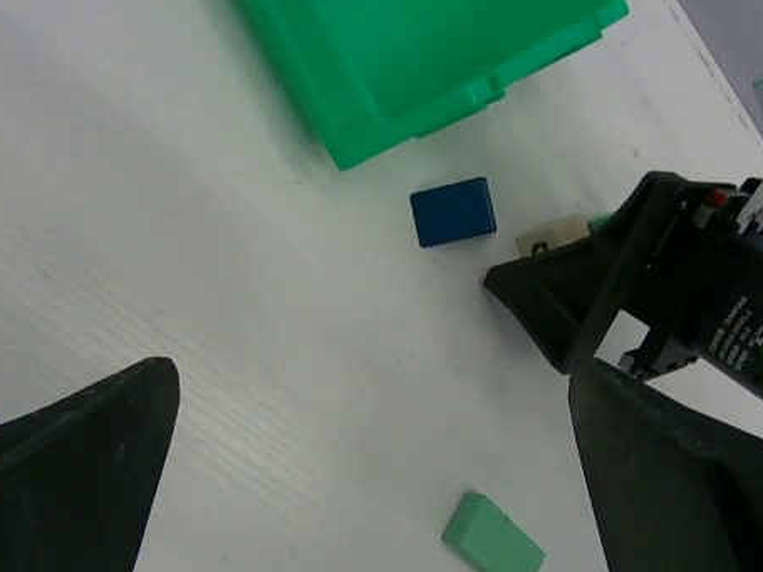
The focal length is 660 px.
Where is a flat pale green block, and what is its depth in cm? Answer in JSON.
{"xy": [493, 544], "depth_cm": 33.4}
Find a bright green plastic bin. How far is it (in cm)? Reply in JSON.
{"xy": [418, 7], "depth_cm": 36.1}
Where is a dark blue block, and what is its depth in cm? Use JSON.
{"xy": [451, 210], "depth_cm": 34.2}
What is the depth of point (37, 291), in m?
0.234
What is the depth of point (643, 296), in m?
0.297
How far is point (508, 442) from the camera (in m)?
0.365
